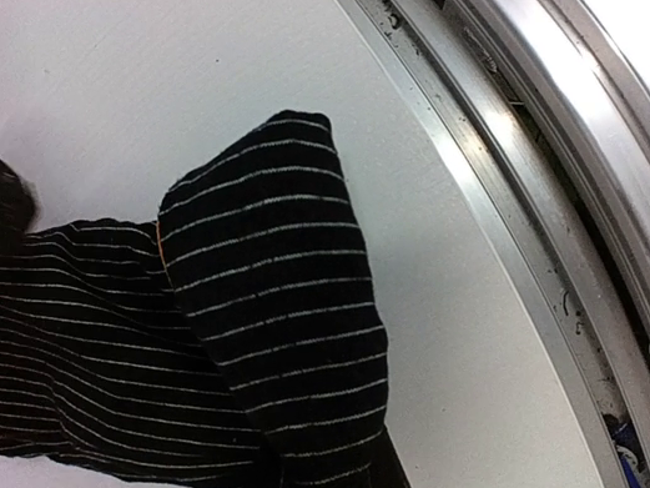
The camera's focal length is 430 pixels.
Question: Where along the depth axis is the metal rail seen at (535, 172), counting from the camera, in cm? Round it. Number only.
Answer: 11

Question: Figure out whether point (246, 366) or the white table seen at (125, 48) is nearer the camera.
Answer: point (246, 366)

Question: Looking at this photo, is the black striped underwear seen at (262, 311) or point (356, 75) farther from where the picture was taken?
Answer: point (356, 75)

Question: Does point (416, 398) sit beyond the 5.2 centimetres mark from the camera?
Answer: yes

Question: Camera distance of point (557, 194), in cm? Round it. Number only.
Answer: 10

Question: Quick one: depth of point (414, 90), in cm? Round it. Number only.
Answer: 12

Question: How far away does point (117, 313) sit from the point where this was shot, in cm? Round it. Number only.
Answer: 12

